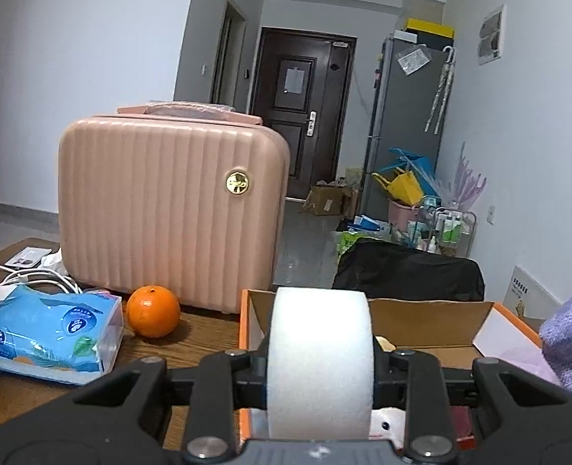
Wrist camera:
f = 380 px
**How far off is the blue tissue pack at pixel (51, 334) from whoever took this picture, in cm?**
30.4

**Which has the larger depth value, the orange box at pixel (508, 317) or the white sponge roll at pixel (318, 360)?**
orange box

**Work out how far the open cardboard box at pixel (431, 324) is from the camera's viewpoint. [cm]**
44.7

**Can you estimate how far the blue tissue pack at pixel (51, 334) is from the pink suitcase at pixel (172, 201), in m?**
0.208

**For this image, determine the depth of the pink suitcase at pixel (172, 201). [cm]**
44.0

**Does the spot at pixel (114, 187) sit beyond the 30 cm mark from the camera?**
Yep

